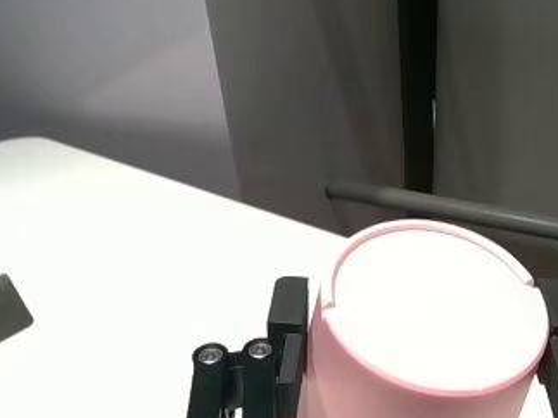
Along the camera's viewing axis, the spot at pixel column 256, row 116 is 64.5 cm out.
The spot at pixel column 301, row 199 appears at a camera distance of 75.2 cm.
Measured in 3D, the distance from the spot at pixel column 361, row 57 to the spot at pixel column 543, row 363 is 68.4 cm.
